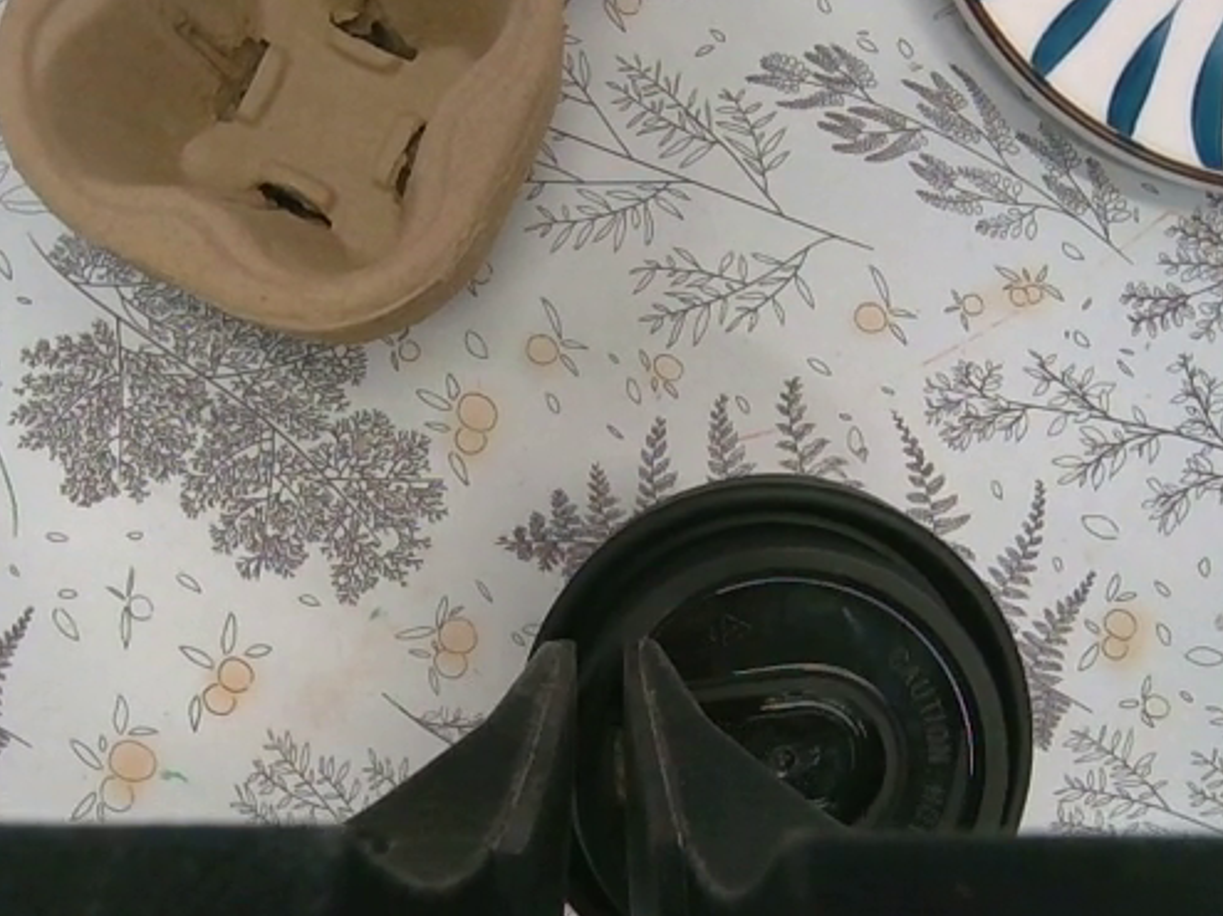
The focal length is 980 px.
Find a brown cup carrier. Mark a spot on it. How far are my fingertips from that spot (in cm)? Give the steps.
Where the fingertips would meet: at (598, 663), depth: about 14.9 cm
Brown cup carrier: at (295, 120), depth: about 23.8 cm
Ahead = object depth - fingertip depth = 23.8 - 14.9 = 8.9 cm
Right of the fingertips: about -7.5 cm
Down from the fingertips: about -12.2 cm
Total distance = sqrt(ahead^2 + right^2 + down^2) = sqrt(8.9^2 + (-7.5)^2 + (-12.2)^2) = 16.9 cm
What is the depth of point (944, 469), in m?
0.260
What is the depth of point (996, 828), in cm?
16.0
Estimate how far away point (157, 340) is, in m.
0.261
